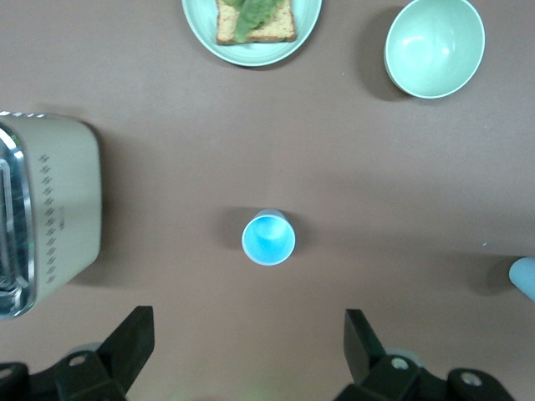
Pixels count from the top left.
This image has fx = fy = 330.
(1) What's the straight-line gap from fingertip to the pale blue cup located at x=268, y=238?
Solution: around 393 mm
